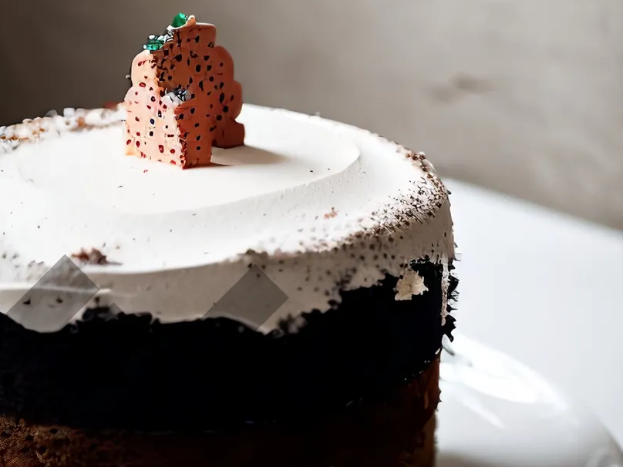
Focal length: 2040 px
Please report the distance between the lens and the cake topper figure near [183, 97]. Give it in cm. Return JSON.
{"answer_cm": 59.0}

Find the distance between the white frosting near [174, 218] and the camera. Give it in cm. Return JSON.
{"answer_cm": 55.2}

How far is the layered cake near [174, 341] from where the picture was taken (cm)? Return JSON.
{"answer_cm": 52.9}

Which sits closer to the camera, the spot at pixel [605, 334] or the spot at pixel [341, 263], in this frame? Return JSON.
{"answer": "spot at pixel [341, 263]"}

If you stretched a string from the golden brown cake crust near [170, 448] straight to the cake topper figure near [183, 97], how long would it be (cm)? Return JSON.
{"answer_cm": 11.1}

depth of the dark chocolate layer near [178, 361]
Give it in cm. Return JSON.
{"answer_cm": 53.1}

